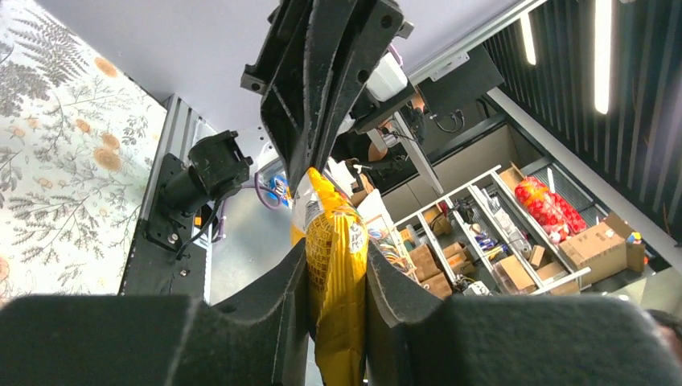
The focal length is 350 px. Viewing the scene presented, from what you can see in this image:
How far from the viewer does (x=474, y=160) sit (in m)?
4.986

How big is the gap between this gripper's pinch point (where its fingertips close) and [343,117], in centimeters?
8.7

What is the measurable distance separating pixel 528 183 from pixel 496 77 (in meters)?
3.580

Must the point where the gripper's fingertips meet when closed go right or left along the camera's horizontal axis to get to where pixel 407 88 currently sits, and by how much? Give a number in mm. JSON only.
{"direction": "right", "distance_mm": 104}

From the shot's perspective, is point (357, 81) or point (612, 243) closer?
point (357, 81)

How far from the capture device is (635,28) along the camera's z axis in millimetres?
2787

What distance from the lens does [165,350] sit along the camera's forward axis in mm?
30

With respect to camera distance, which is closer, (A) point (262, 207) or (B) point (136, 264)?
(B) point (136, 264)

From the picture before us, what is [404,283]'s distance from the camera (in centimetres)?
9.0

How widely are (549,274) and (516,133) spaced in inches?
83.87

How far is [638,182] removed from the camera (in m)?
3.609

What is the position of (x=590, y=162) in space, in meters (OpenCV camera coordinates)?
(3.015, -0.421, 4.162)

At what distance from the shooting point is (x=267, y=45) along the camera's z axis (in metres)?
0.224

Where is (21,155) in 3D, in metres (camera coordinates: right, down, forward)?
(-0.361, -0.046, 0.385)

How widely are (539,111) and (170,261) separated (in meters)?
5.171

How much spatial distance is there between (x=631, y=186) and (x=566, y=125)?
3.297ft

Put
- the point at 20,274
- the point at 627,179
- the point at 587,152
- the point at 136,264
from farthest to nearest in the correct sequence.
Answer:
1. the point at 587,152
2. the point at 627,179
3. the point at 136,264
4. the point at 20,274

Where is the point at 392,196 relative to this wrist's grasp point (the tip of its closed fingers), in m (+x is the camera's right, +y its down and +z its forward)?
(0.718, -0.019, 4.888)

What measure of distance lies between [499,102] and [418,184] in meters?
1.690

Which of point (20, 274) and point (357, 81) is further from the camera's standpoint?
point (20, 274)

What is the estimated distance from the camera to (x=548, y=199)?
12.924 feet

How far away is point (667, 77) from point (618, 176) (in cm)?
139.1

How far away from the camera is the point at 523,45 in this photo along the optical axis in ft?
13.654

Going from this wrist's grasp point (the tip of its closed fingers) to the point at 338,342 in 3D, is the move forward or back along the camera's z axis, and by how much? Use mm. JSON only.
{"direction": "back", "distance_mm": 49}

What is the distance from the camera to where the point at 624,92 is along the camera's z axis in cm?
321.8

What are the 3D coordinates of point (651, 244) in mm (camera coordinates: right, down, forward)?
(3179, 488, 3518)

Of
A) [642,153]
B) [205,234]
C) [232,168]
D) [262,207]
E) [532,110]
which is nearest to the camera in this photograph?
[232,168]
